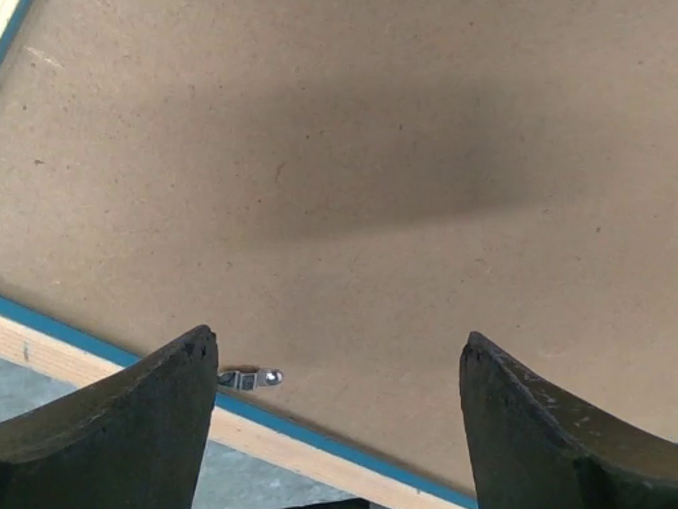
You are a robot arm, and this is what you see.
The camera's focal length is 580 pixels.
(1) From the camera, how far is point (513, 489)? Measure in meters.
Solution: 0.094 m.
(2) Quick one: point (261, 341) nearer the lens than point (556, 489)? (yes/no)
Solution: No.
(3) What is the depth value of point (669, 211)? Measure in meters.
Solution: 0.208 m.
(4) Of point (64, 28) and point (183, 381), which one is farther from the camera?
Solution: Point (64, 28).
